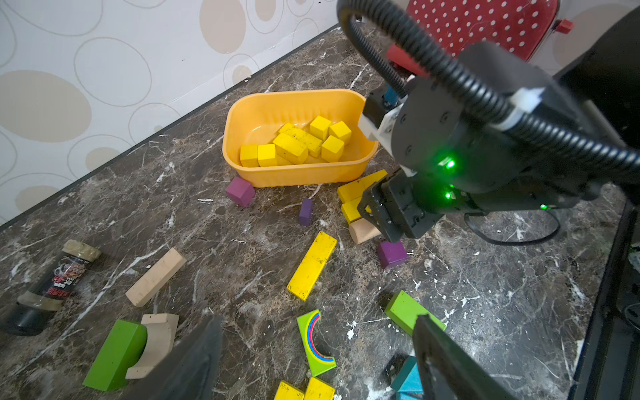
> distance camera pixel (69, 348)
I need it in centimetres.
roughly 27.9 cm
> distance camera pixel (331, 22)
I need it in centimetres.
roughly 68.3 cm
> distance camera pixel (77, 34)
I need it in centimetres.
roughly 33.3 cm
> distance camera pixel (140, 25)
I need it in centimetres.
roughly 37.9 cm
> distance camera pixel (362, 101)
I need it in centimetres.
roughly 40.0 cm
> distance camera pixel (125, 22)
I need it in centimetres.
roughly 36.3 cm
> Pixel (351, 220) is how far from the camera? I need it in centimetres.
roughly 34.3 cm
